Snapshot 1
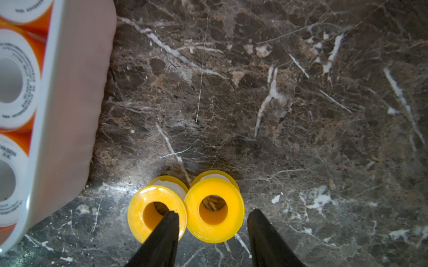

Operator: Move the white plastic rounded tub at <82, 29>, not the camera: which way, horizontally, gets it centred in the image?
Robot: right
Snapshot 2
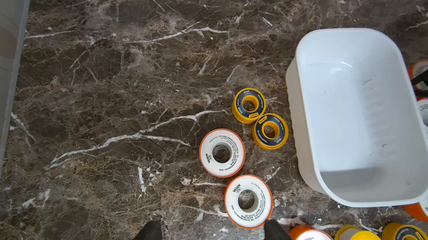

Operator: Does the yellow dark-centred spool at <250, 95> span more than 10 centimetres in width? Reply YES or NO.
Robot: NO
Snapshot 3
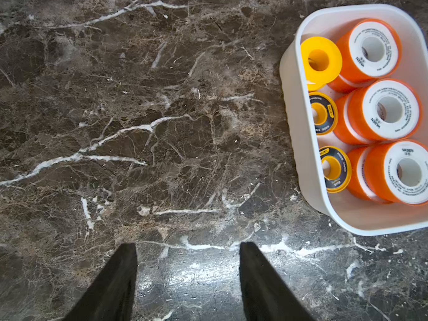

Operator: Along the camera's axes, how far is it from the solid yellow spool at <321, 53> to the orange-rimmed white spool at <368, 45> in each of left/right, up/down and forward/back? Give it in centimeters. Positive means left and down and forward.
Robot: (-6.6, -1.2, +0.5)
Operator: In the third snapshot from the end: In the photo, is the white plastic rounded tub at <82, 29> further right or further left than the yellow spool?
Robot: left
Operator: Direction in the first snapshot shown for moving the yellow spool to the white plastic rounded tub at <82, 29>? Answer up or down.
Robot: up
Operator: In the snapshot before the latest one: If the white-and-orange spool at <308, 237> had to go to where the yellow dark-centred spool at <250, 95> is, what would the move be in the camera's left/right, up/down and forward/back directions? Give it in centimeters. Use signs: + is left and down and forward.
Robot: (+7.2, -20.2, +4.8)
